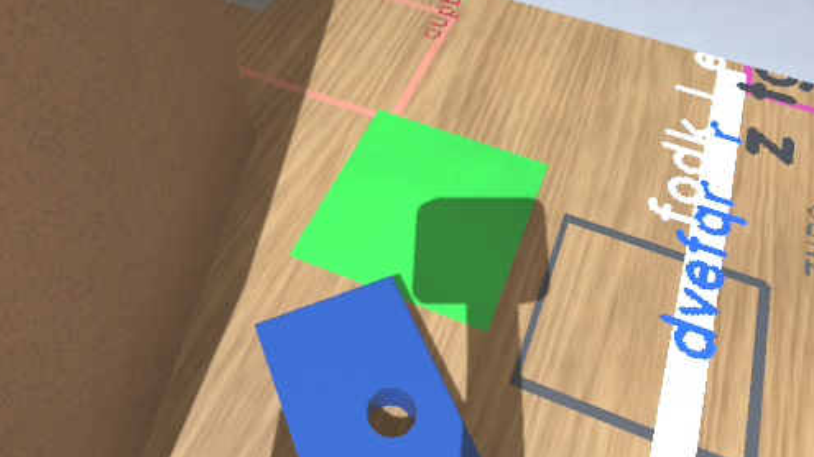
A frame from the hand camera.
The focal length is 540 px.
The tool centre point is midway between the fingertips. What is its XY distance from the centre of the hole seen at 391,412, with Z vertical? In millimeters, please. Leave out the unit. 33
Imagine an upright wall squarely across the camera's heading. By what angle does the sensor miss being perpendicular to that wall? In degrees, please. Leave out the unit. 35
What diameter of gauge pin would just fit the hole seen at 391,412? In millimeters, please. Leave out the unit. 13
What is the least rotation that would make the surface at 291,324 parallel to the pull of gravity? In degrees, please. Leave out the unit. 90
